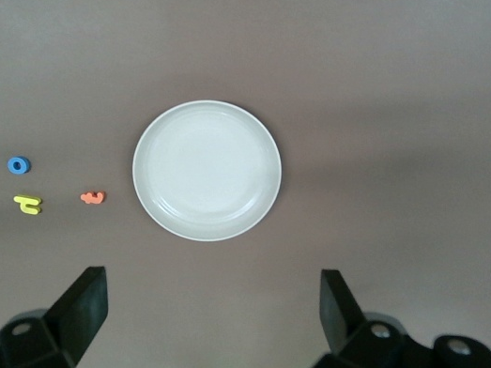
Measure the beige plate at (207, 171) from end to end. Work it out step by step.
True span ≈ 19.9 cm
Edges: (132, 171), (281, 171)
Apparent span = 281 - 132 = 149 px
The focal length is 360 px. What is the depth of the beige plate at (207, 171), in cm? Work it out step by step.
Depth = focal length × true span / apparent span = 360 × 19.9 / 149 = 48.1 cm
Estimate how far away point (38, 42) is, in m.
0.460
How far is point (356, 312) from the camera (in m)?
0.116
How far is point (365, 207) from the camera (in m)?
0.531
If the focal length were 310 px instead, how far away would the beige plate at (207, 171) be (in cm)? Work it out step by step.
Depth = focal length × true span / apparent span = 310 × 19.9 / 149 = 41.4 cm
